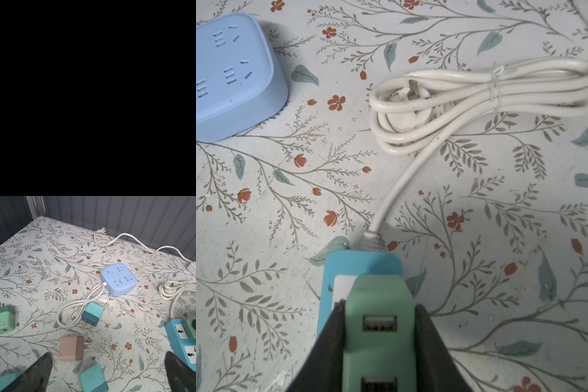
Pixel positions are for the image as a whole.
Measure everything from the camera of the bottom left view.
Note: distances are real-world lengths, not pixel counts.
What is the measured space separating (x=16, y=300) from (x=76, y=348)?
0.196 metres

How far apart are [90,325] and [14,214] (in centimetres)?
50.9

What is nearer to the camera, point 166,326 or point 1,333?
point 1,333

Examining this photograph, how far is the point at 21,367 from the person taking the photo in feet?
0.745

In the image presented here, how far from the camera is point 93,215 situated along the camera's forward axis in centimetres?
52.6

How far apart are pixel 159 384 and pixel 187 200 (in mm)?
568

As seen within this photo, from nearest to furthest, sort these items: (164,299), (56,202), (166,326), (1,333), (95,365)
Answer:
(95,365) → (1,333) → (166,326) → (164,299) → (56,202)

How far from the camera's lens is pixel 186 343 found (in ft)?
0.814

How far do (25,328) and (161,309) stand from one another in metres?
0.362

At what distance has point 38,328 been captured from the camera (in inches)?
10.59

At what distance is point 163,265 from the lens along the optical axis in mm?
452

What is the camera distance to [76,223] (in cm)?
57.9

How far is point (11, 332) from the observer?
25.9 centimetres

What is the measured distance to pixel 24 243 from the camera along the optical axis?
0.425 m

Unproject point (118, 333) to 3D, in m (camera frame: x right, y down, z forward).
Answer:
(0.052, 0.092, 0.279)

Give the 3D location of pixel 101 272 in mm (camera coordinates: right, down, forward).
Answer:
(12, -60, 350)

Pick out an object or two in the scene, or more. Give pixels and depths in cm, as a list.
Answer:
- dark ribbed back wall [173,219]: 44.5 cm
- rounded pale-blue socket cube [118,279]: 33.9 cm

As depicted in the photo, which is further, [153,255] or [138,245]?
[138,245]
